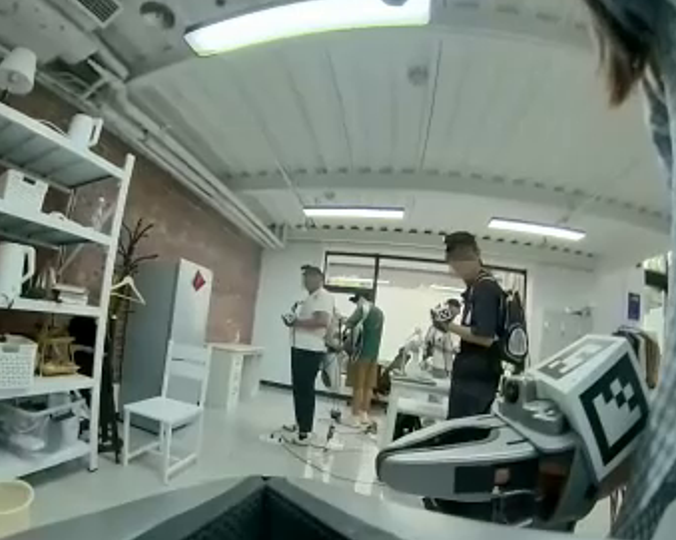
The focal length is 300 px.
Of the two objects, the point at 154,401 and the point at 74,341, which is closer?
the point at 74,341

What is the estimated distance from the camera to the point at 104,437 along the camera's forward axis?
1.524 metres

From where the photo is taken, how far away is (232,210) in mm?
3847

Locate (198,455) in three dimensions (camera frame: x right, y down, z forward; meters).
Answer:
(-1.009, 1.387, 1.807)

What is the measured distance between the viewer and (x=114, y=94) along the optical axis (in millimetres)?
1721

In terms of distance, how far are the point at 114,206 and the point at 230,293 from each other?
2940 millimetres

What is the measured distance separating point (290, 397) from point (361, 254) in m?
2.816

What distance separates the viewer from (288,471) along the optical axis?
6.186 ft

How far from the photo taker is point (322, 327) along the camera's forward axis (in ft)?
8.946

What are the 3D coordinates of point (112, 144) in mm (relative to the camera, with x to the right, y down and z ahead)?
(-1842, -1200, 2130)

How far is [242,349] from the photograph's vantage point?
11.827 feet

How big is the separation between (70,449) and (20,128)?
177.3 cm

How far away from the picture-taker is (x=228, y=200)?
3.566m

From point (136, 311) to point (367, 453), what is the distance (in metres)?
2.506

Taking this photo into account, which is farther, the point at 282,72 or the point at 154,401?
the point at 282,72

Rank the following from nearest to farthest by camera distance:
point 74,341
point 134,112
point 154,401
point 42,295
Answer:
point 42,295
point 74,341
point 154,401
point 134,112

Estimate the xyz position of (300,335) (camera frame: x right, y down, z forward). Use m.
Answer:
(-0.336, 0.599, 2.716)

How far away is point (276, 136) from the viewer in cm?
299.7

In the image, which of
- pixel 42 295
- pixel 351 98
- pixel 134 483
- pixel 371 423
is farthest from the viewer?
pixel 371 423

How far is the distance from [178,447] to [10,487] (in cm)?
140.8

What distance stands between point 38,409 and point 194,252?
255.8 cm

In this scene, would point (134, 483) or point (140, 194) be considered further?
point (140, 194)

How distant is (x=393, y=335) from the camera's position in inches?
209.61
